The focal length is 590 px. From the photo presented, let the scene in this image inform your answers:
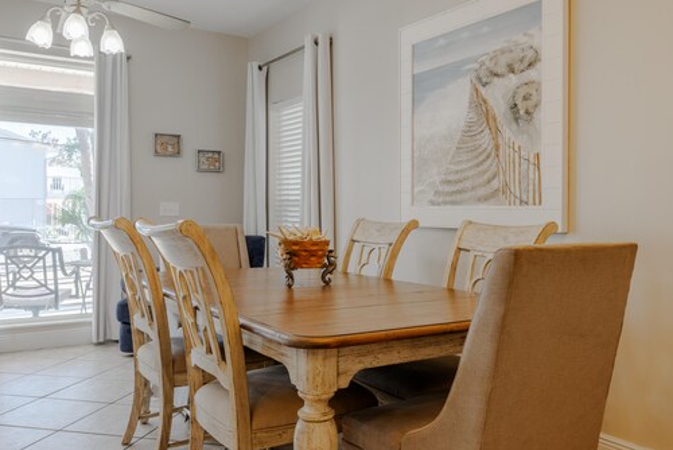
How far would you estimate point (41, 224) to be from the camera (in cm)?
473

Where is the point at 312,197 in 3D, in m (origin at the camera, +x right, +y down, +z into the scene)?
(-0.17, -0.20, 4.26)

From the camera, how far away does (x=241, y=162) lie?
547 cm

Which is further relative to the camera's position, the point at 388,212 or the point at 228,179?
the point at 228,179

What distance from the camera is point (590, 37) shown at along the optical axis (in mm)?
2496

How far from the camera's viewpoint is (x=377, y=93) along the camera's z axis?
3795 millimetres

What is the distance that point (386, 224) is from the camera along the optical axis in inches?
117

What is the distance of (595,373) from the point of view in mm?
1400

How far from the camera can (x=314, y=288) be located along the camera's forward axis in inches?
91.8

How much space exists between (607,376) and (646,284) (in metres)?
1.02

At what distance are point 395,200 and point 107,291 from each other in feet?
8.26

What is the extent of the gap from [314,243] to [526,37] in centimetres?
143

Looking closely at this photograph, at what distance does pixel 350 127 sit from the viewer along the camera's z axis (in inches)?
161

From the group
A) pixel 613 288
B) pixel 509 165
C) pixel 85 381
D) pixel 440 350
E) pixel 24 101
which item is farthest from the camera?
pixel 24 101

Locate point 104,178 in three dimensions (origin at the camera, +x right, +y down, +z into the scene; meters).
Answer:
(-1.82, -0.37, 4.67)

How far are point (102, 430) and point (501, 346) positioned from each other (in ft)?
7.64

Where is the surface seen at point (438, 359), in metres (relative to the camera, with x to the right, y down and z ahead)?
(0.40, 0.53, 2.29)

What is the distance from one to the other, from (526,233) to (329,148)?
225cm

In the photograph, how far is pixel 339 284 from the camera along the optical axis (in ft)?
8.09

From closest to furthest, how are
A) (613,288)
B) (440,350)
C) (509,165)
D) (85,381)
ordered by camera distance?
(613,288) → (440,350) → (509,165) → (85,381)

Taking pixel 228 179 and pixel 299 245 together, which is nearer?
pixel 299 245

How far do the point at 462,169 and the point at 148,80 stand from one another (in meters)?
3.04

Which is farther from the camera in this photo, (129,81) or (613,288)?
(129,81)
